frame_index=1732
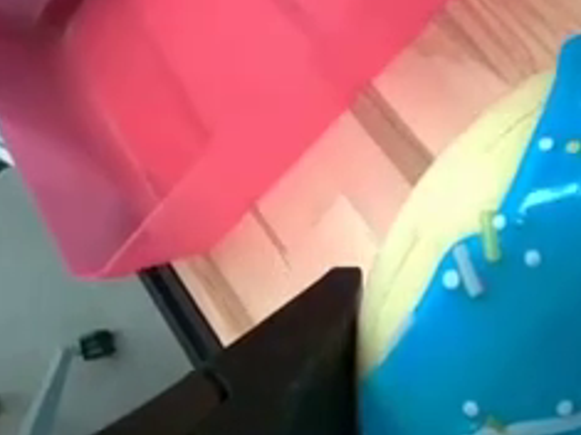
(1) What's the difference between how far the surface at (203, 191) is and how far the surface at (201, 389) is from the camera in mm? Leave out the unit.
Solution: 278
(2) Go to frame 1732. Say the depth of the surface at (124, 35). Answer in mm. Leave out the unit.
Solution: 448
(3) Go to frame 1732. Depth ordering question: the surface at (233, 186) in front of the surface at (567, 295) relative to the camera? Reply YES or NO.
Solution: NO
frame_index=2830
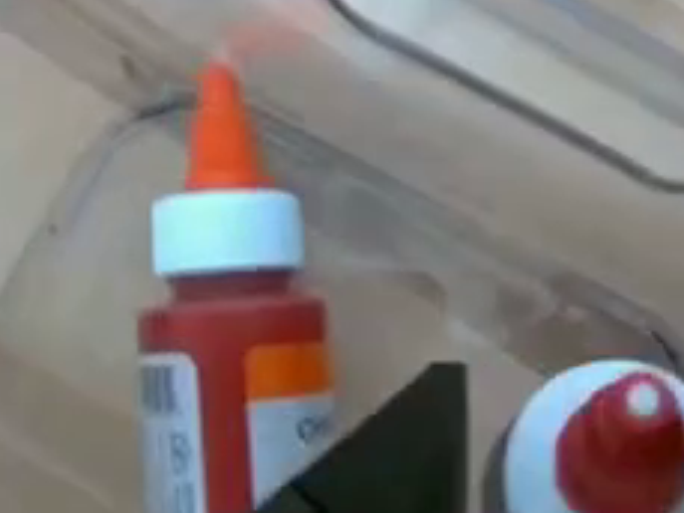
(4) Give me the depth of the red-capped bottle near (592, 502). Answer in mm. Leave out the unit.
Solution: 105
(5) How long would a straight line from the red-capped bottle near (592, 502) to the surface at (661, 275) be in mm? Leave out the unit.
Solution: 116
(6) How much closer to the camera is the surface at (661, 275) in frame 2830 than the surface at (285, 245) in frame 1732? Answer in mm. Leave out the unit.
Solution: 173
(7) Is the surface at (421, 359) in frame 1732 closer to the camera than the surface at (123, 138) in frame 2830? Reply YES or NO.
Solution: YES
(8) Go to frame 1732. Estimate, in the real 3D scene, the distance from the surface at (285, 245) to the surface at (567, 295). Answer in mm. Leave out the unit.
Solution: 310
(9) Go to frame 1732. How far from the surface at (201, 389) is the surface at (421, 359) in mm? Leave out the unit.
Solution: 22
